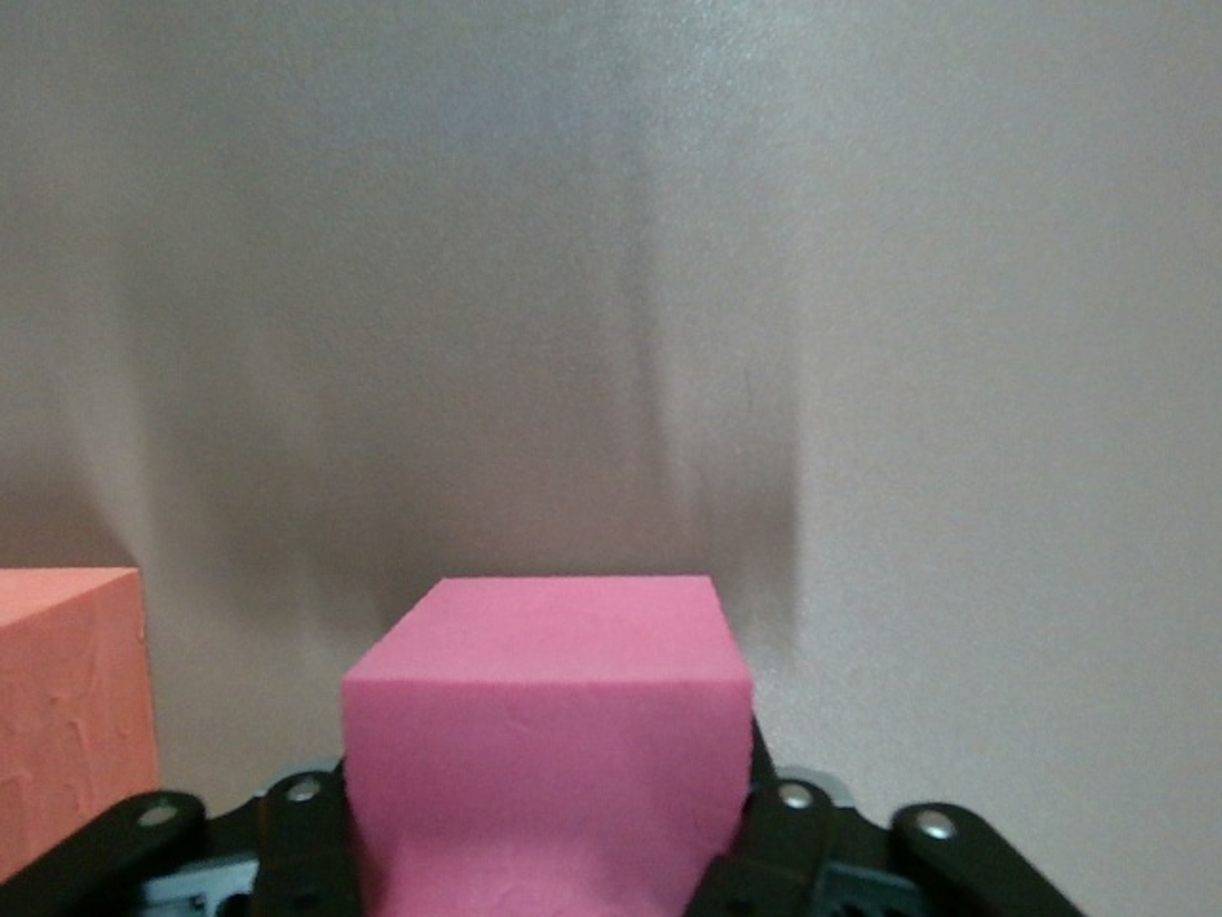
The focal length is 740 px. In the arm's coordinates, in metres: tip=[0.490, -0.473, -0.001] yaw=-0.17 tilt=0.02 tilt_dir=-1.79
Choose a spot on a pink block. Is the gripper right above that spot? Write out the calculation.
Pink block: pixel (548, 730)
Going straight down, the gripper lands at: (570, 746)
Error right in the image ~ 0.001 m
Error up in the image ~ 0.029 m
Image right, in the arm's axes = (cos(yaw), sin(yaw)) = (cos(-0.17), sin(-0.17)) = (0.986, -0.169)
Image up, in the arm's axes = (-sin(yaw), cos(yaw)) = (0.169, 0.986)
Move = error right * image right + error up * image up = 0.001 * (0.986, -0.169) + 0.029 * (0.169, 0.986) = (0.006, 0.028) m
Target = tip + move = (0.490, -0.473) + (0.006, 0.028) = (0.496, -0.445) m
Distance to move = sqrt(0.006**2 + 0.028**2) = 0.029 m
Lined up (within 0.02 m)? 0.029 >= 0.02, so no
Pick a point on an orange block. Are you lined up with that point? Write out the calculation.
Orange block: pixel (79, 746)
Going straight down, the gripper lands at: (570, 746)
Error right in the image ~ -0.100 m
Error up in the image ~ 0.008 m
Image right, in the arm's axes = (cos(yaw), sin(yaw)) = (cos(-0.17), sin(-0.17)) = (0.986, -0.169)
Image up, in the arm's axes = (-sin(yaw), cos(yaw)) = (0.169, 0.986)
Move = error right * image right + error up * image up = -0.100 * (0.986, -0.169) + 0.008 * (0.169, 0.986) = (-0.097, 0.025) m
Target = tip + move = (0.490, -0.473) + (-0.097, 0.025) = (0.393, -0.448) m
Distance to move = sqrt((-0.097)**2 + 0.025**2) = 0.100 m
Lined up (within 0.02 m)? 0.100 >= 0.02, so no
